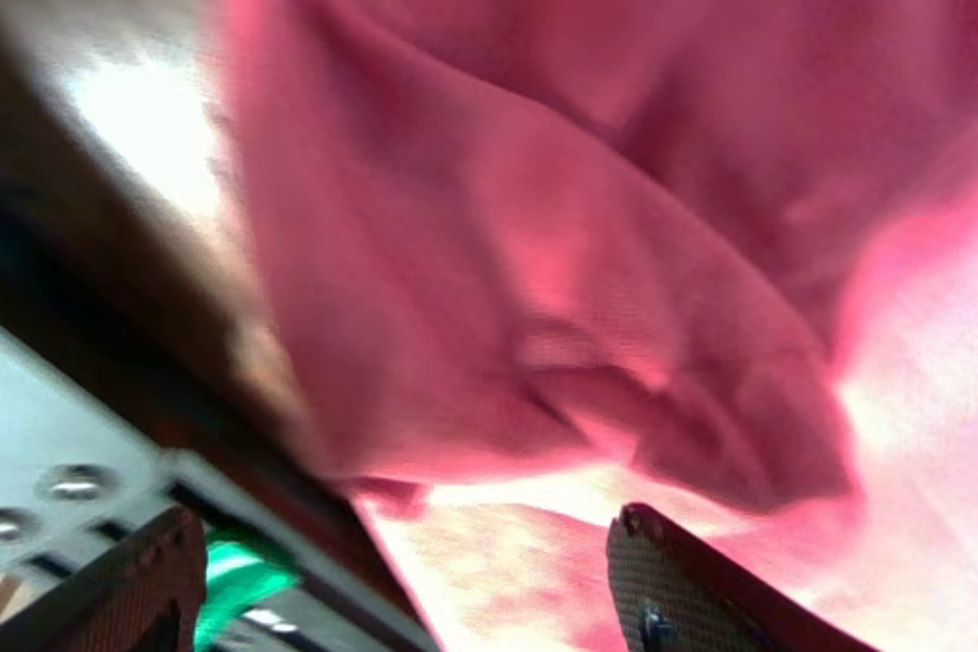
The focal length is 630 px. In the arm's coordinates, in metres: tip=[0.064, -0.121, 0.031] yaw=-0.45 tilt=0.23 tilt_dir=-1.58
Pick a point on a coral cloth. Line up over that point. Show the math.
Coral cloth: at (631, 188)
Going straight down, the gripper lands at: (384, 370)
Error right in the picture ≈ 0.045 m
Error up in the picture ≈ 0.035 m
Picture right, in the arm's axes = (cos(yaw), sin(yaw)) = (cos(-0.45), sin(-0.45)) = (0.900, -0.435)
Picture up, in the arm's axes = (-sin(yaw), cos(yaw)) = (0.435, 0.900)
Move = error right × picture right + error up × picture up = 0.045 × (0.900, -0.435) + 0.035 × (0.435, 0.900) = (0.056, 0.012) m
Target = tip + move = (0.064, -0.121) + (0.056, 0.012) = (0.120, -0.109) m
Distance to move = √(0.056² + 0.012²) = 0.057 m
Lined up to begin with (within 0.02 m)? 0.057 ≥ 0.02, so no
